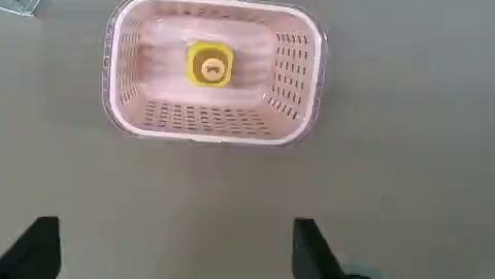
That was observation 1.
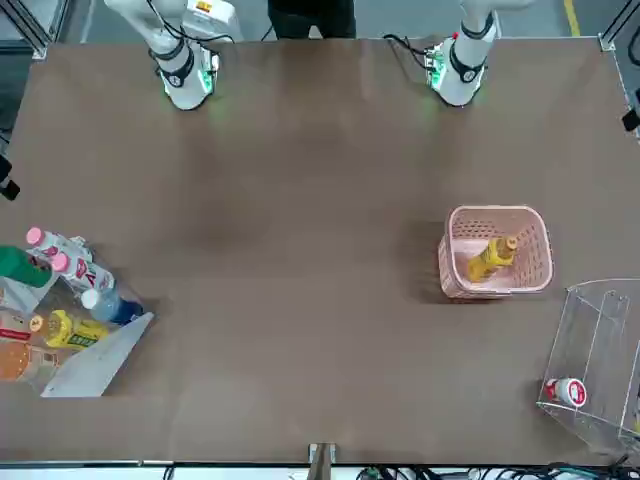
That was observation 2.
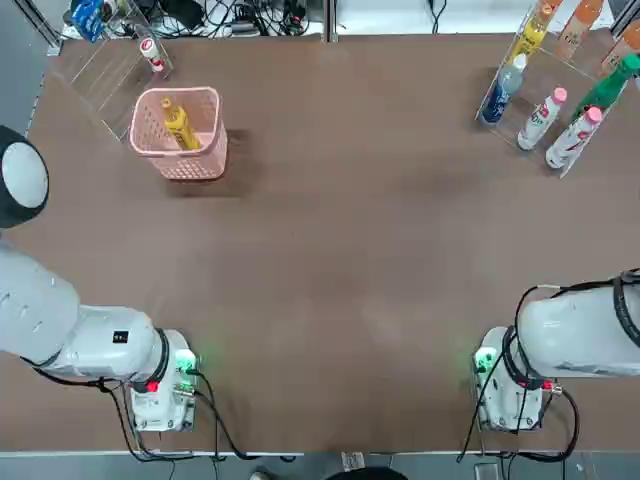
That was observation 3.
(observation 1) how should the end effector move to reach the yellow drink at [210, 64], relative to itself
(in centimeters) 2 centimeters right / 4 centimeters up / 35 centimeters forward.
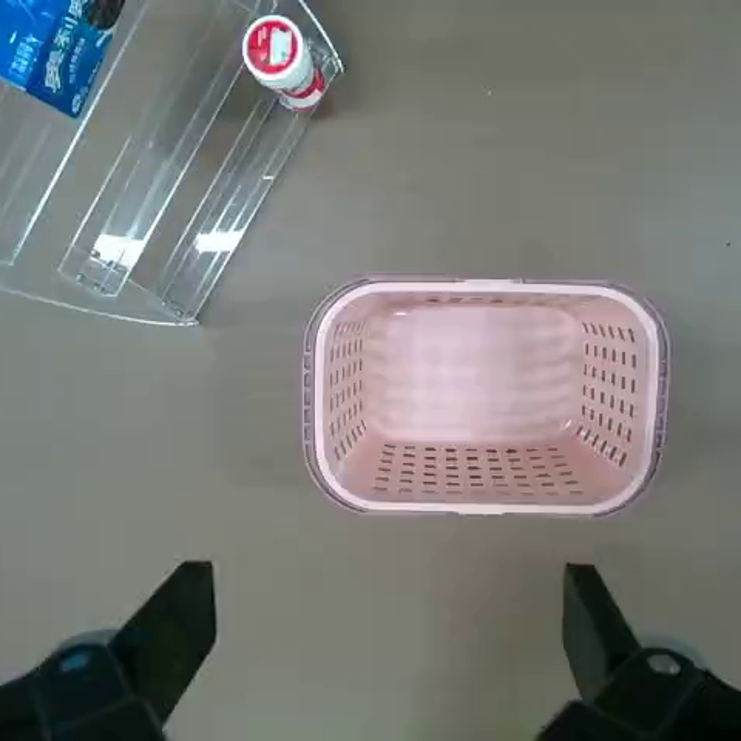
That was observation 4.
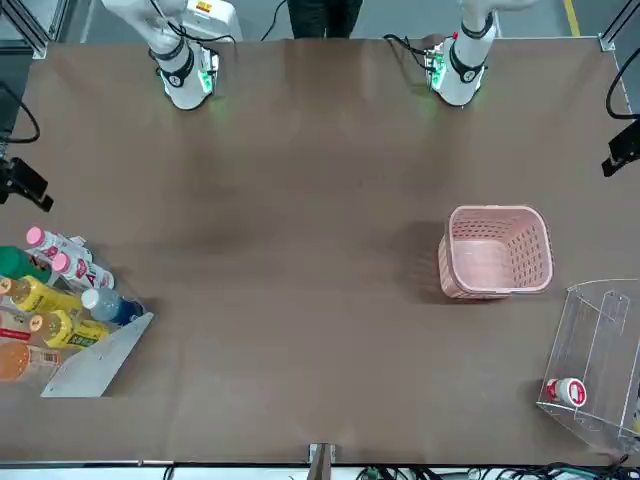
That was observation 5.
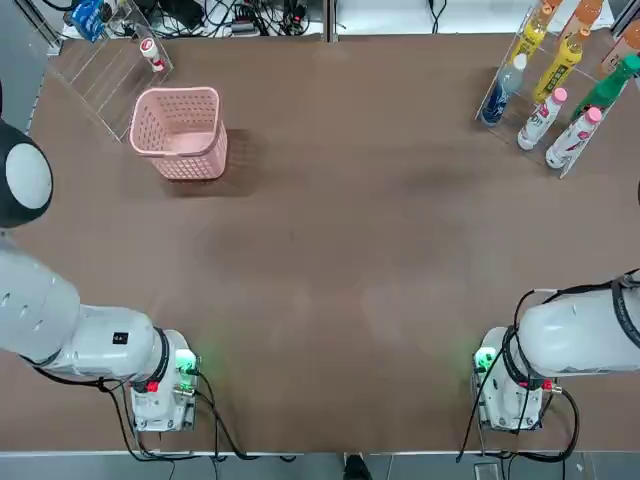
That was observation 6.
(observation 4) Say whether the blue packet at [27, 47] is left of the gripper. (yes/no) Yes.
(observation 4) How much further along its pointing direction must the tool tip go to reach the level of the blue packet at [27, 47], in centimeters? 25 centimeters.
